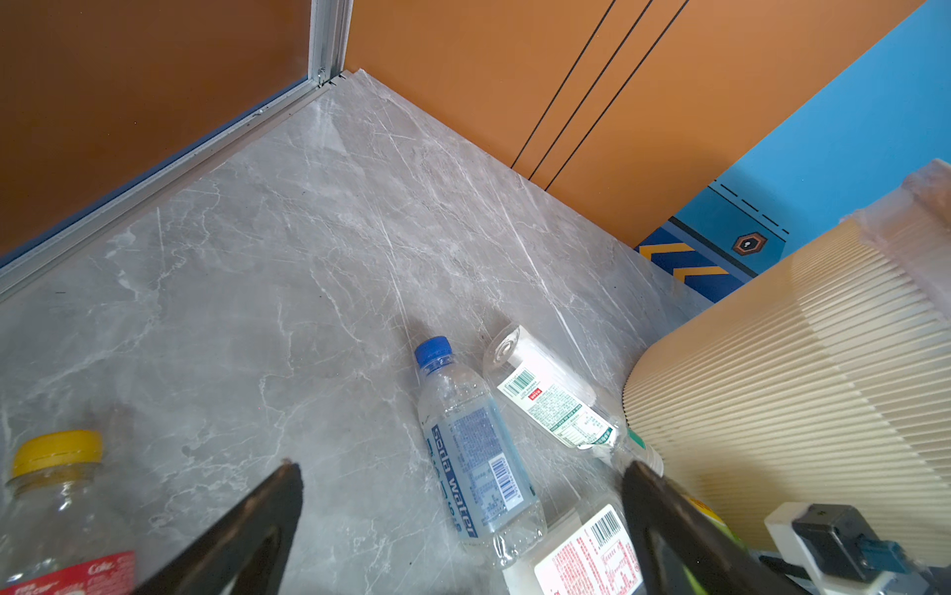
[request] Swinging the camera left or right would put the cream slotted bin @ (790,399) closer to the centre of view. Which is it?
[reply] right
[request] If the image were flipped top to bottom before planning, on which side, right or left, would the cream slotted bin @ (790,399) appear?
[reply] right
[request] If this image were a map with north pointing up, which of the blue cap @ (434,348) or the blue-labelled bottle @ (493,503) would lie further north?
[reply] the blue cap
